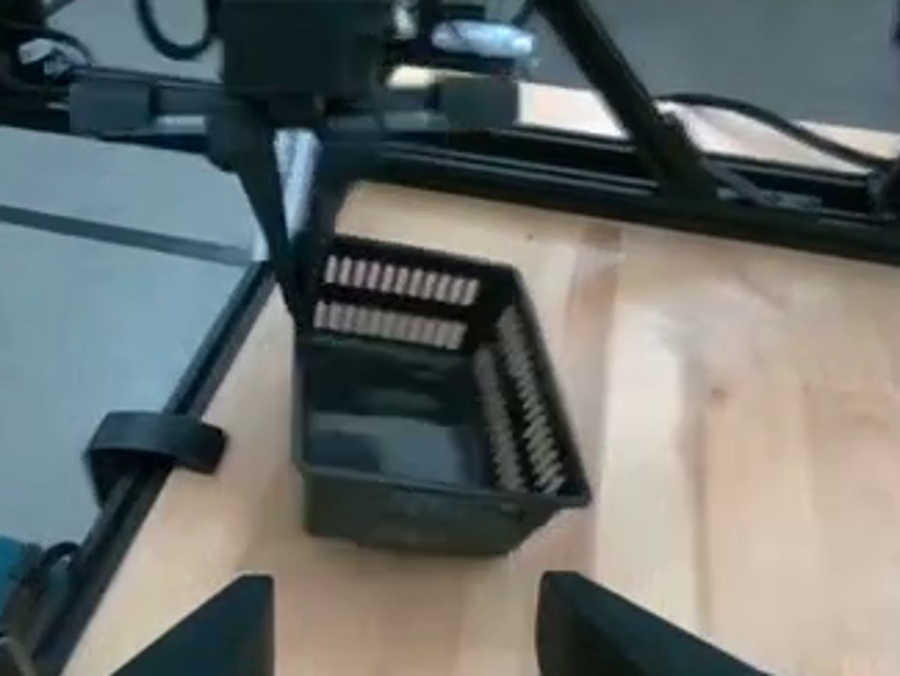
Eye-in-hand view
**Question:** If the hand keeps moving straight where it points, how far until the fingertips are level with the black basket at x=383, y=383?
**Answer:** 32 cm

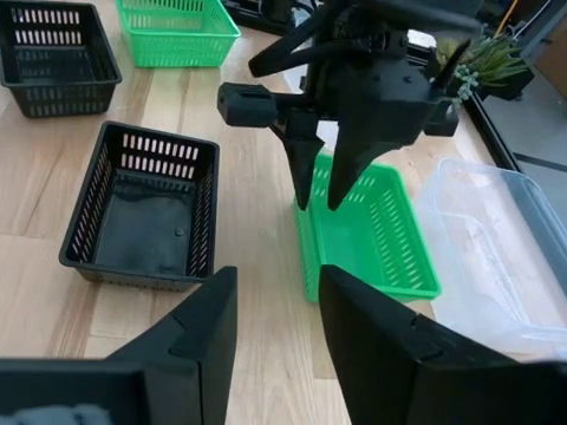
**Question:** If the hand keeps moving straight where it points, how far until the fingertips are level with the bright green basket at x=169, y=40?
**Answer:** 42 cm

